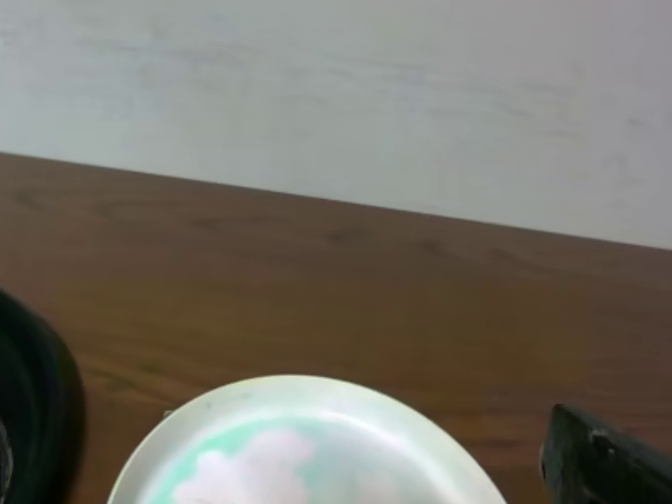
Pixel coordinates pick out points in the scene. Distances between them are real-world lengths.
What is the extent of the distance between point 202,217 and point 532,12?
0.385 meters

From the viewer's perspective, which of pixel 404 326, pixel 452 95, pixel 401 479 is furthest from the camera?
pixel 452 95

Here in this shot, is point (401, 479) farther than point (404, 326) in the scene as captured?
No

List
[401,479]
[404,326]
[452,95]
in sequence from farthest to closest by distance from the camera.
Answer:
[452,95] > [404,326] > [401,479]

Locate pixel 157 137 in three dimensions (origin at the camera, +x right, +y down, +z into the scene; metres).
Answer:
(-0.212, -0.136, 0.623)

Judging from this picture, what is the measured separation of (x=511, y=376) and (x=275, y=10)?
0.415 metres

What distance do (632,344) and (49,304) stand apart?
47.1 centimetres

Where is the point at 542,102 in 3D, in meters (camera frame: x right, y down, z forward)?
(0.211, -0.155, 0.592)

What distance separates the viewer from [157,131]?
2.034 ft

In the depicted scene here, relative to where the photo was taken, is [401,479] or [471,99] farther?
[471,99]

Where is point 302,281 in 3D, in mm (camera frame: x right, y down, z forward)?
(-31, 26, 483)

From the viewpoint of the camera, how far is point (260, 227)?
56.3cm

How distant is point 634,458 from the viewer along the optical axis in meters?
0.078

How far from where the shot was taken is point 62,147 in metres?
0.633

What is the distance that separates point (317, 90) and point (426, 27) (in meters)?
0.125

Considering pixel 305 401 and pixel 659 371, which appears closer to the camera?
pixel 305 401

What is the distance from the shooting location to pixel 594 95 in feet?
1.927

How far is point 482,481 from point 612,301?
0.319 metres

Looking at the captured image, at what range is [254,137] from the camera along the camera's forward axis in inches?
24.38

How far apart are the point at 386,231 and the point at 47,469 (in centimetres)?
42.2

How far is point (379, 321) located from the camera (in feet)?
1.462

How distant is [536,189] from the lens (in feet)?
2.085

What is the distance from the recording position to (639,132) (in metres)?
0.603
